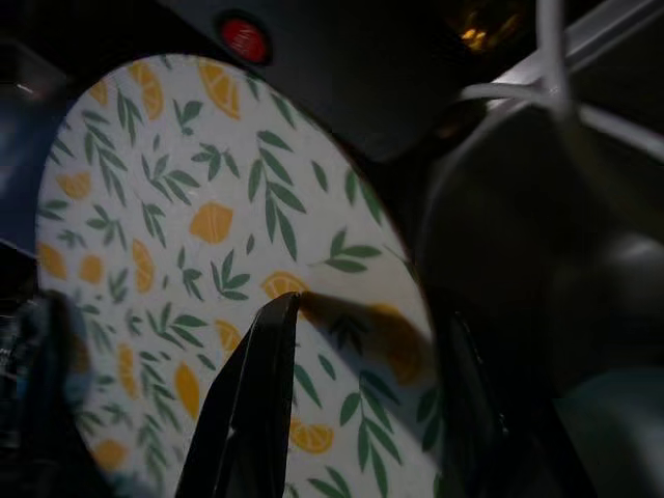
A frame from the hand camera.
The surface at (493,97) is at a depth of 0.321 m.
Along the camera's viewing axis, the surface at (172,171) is 0.135 m out.
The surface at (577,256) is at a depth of 0.378 m.
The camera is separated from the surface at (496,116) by 0.323 m.
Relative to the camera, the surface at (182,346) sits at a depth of 0.153 m.
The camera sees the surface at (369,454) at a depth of 0.124 m.
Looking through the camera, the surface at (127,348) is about 0.174 m away.
